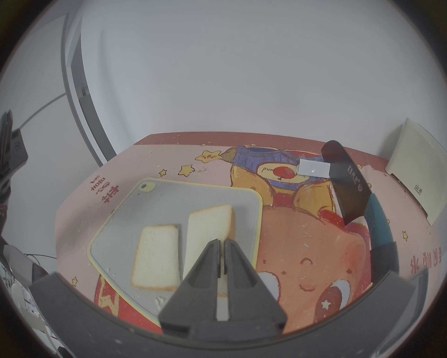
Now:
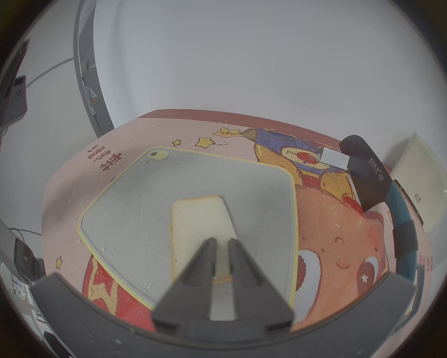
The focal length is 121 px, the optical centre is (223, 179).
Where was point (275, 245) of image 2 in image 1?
hidden
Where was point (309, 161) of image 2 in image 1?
[286, 175]
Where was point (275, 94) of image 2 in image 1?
[253, 107]
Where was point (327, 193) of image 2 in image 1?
[300, 210]
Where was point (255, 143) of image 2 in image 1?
[232, 165]
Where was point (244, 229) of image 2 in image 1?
hidden
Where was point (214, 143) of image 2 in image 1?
[194, 170]
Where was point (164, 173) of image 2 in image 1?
[150, 204]
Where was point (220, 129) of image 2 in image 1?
[202, 152]
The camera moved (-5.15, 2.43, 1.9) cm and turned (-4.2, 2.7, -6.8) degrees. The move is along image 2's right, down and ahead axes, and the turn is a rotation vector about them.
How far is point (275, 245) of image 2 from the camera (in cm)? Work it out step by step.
Match in image 1: hidden, so can't triangulate
Depth by eye ≈ 9.5 cm
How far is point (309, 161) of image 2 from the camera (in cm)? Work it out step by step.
Match in image 1: (286, 175)
Lens distortion: too large to triangulate
Depth by eye ≈ 19.1 cm
